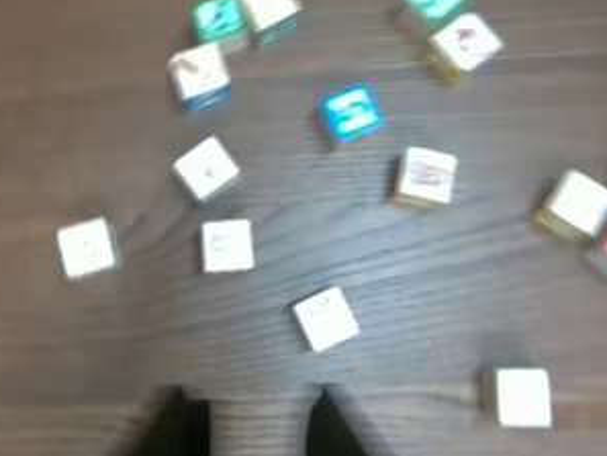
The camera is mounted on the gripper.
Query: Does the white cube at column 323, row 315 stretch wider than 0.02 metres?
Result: Yes.
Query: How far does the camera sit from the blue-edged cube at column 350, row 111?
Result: Around 0.421 metres.
